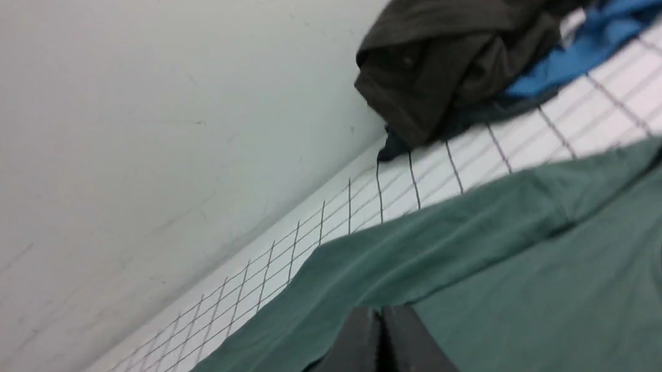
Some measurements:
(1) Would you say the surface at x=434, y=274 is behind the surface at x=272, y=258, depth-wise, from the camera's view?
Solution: No.
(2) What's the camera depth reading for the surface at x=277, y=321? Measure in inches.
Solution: Around 24.4 inches.
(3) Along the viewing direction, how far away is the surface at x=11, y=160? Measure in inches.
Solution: It's 33.0 inches away.
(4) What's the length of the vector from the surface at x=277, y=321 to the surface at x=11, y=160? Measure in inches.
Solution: Roughly 19.0 inches.
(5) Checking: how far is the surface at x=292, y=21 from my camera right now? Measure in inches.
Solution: Estimated at 29.0 inches.
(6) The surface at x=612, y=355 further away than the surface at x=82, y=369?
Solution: No.
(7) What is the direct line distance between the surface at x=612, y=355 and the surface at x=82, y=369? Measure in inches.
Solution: roughly 38.6 inches
